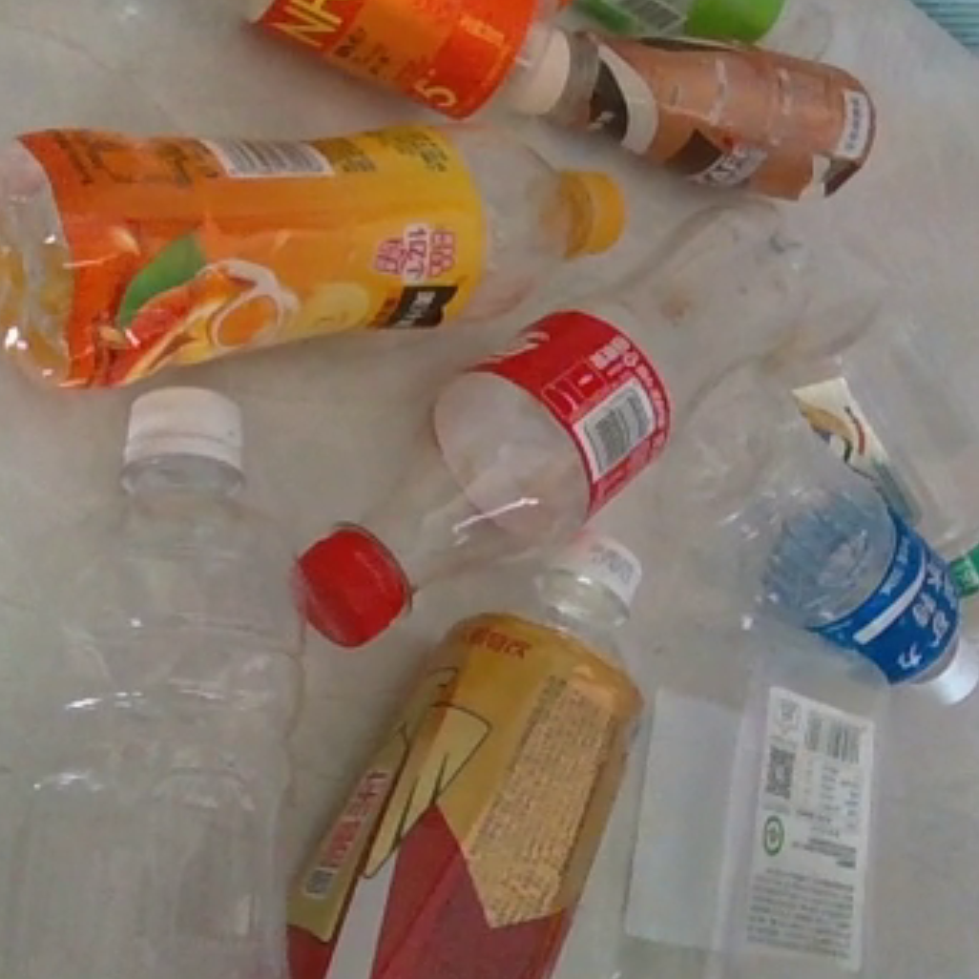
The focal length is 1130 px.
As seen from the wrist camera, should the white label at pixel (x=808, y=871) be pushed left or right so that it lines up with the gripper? left
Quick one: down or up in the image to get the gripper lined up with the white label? down
